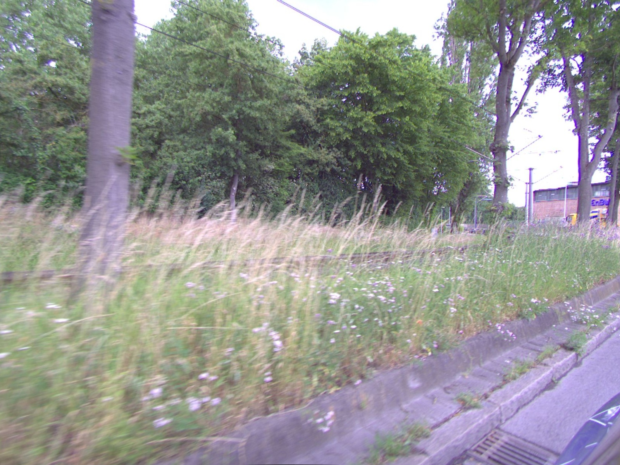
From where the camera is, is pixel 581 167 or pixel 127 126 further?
pixel 581 167

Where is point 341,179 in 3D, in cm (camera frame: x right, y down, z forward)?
(205, -341, 2587)

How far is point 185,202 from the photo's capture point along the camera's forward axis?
17.7 metres

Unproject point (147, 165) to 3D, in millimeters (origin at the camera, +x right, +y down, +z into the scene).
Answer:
(-7173, -2862, 16671)

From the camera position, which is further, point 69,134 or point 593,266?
point 69,134

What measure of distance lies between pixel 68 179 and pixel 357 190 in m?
17.9

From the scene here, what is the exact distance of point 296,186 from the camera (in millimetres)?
23121

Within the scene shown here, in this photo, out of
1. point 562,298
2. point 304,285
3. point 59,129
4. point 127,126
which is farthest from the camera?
point 59,129

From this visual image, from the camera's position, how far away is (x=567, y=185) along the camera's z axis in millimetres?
81544

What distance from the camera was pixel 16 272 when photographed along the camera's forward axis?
242cm

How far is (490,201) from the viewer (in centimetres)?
910

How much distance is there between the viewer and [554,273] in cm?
621

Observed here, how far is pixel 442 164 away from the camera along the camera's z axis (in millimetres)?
34495

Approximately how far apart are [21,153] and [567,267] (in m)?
16.7

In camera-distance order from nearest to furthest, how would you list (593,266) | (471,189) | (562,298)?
(562,298), (593,266), (471,189)

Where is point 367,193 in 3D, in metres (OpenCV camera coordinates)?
(4.34, -2.85, 29.24)

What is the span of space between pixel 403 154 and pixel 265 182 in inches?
402

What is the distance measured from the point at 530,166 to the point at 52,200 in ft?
123

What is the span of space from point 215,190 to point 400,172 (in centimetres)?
1432

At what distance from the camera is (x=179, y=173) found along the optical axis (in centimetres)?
1702

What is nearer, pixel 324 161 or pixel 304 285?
pixel 304 285

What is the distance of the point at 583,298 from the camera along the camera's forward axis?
6.46 meters

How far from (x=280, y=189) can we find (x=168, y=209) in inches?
261
